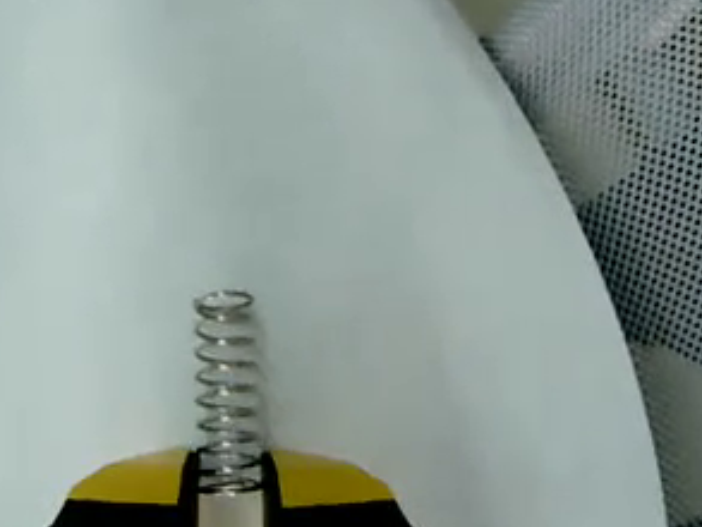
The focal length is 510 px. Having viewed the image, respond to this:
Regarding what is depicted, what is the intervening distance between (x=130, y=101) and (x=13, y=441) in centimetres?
11.6

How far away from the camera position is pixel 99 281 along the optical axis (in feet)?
0.43

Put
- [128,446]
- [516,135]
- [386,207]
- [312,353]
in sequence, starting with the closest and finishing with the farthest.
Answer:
[128,446] < [312,353] < [386,207] < [516,135]

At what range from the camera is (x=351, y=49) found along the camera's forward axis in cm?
18.3

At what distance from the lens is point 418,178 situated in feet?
0.54

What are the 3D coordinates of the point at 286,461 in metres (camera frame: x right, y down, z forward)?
(-0.012, 0.043, 0.104)

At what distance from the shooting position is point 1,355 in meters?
0.12

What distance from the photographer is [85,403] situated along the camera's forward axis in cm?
11.7

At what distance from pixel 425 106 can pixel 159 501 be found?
15.3 centimetres

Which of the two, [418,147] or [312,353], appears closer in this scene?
[312,353]

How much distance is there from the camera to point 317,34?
18.3cm

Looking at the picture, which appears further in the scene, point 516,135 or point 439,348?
point 516,135

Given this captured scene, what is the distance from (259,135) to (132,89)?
0.159 ft

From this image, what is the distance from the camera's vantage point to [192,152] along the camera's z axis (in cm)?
15.2

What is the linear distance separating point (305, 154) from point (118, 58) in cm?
7.9

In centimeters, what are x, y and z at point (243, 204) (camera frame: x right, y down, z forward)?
(-3.2, -1.8, 14.9)

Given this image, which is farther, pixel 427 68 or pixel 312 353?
pixel 427 68

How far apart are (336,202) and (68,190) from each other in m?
0.08

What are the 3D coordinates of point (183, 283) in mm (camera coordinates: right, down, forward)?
(-46, 6, 135)

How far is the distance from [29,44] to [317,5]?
0.12 m

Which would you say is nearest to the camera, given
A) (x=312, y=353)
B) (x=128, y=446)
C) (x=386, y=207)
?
(x=128, y=446)

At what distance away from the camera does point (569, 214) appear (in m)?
0.17

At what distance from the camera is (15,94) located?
0.480 ft
